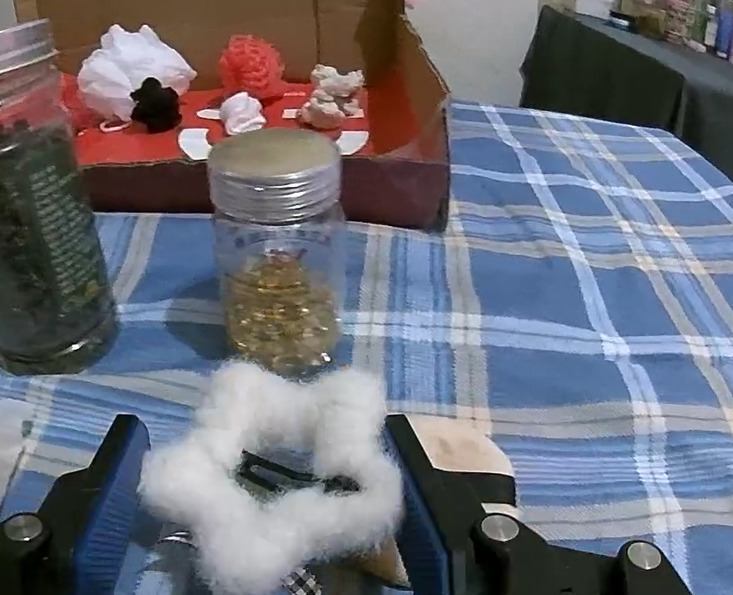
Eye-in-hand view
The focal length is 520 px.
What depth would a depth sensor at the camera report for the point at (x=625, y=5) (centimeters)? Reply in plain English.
Judging by eye, the point at (x=625, y=5) is 96.0 cm from the camera.
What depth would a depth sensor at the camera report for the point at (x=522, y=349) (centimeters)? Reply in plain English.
Judging by eye, the point at (x=522, y=349) is 19.4 cm from the camera.
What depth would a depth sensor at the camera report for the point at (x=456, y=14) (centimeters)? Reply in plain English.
Judging by eye, the point at (x=456, y=14) is 114.4 cm from the camera.
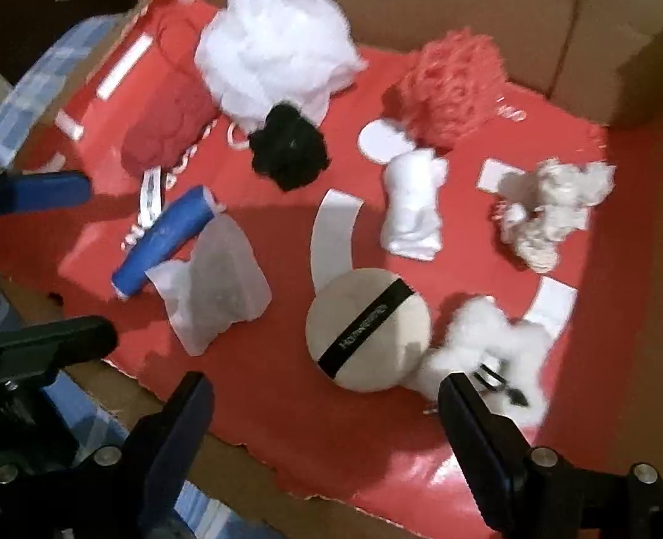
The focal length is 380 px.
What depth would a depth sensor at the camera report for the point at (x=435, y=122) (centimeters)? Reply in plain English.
Judging by eye, the point at (x=435, y=122) is 16.7 cm from the camera.
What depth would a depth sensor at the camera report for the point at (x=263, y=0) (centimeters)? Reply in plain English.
Judging by eye, the point at (x=263, y=0) is 16.7 cm from the camera.
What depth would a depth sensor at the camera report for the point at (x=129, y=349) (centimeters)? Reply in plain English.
Judging by eye, the point at (x=129, y=349) is 18.0 cm from the camera.
